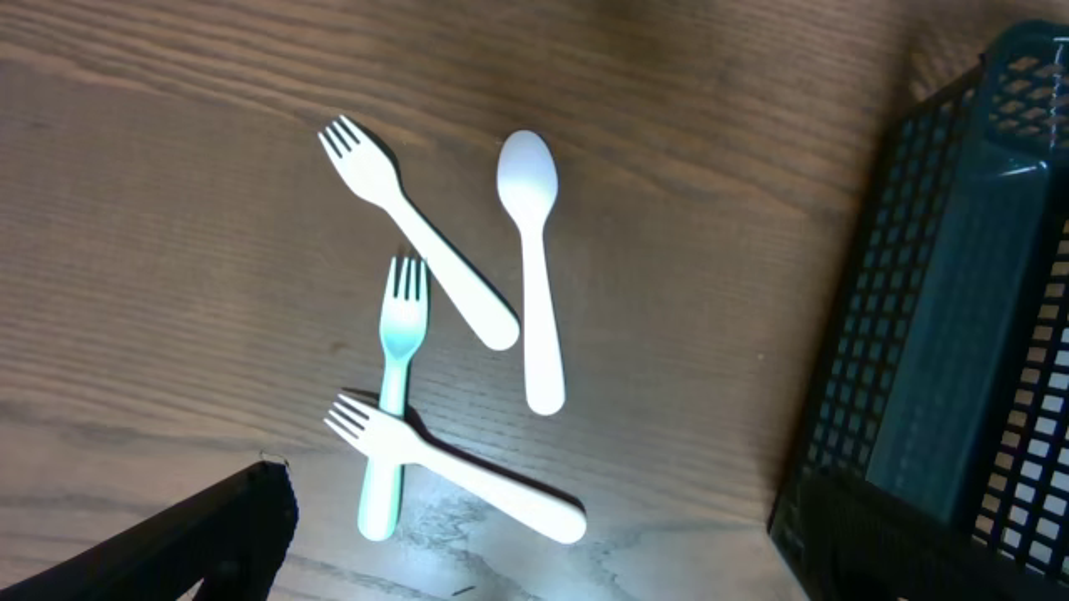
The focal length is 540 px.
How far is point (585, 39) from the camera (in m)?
0.31
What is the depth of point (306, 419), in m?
0.31
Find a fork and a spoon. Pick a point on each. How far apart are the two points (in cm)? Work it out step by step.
Fork: pixel (361, 161), depth: about 29.9 cm
Spoon: pixel (525, 167), depth: about 30.3 cm
Difference in the image plane: about 9.0 cm
Depth difference = 30.3 - 29.9 = 0.4 cm
Straight-line distance = sqrt(difference in the image plane^2 + depth difference^2) = sqrt(9.0^2 + 0.4^2) = 9.0 cm
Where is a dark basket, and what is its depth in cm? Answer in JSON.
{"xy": [937, 416], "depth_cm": 31.6}
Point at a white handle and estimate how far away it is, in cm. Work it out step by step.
Location: (480, 306)
Edges: (398, 203), (511, 345)
Size in pixels = sqrt((511 - 398)^2 + (345 - 203)^2) = 181 px
Physical size: about 10.2 cm
Depth = focal length * physical size / size in pixels = 540 * 10.2 / 181 = 30.4 cm
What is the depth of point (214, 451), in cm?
30.9
